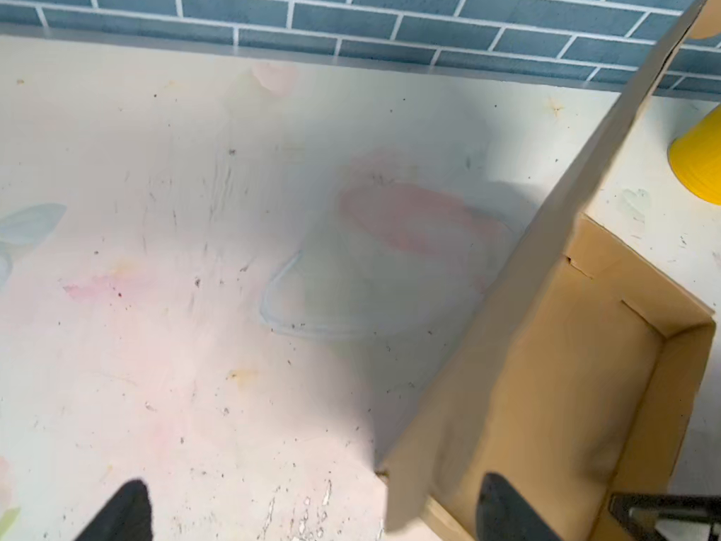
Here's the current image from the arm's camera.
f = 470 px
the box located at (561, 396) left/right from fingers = right: 22.8 cm
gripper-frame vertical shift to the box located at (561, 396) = down: 23.1 cm
